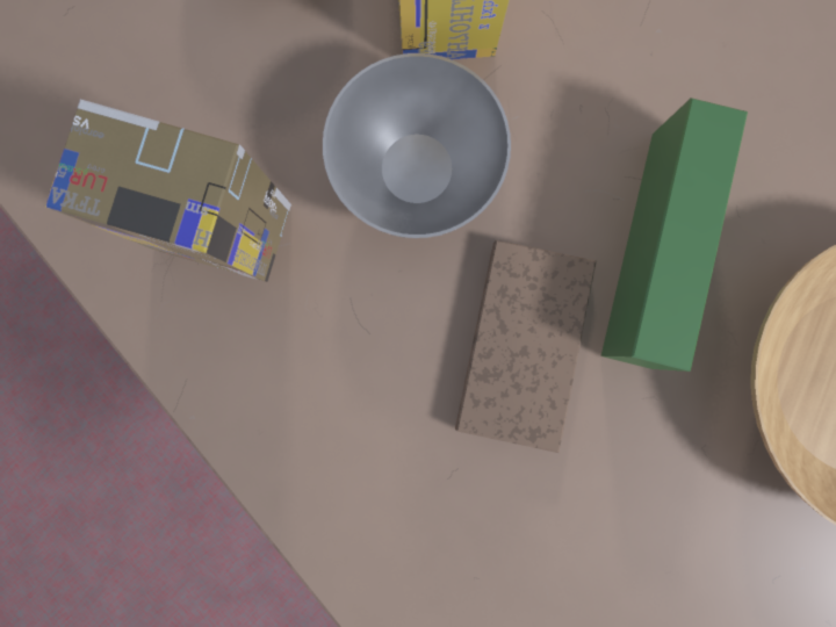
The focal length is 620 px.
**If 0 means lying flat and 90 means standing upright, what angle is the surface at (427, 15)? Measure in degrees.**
90

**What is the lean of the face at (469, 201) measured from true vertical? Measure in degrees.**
34

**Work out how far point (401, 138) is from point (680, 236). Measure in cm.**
14.2

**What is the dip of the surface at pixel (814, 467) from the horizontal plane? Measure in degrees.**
34

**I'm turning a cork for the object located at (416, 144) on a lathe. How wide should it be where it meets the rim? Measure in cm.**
8.1

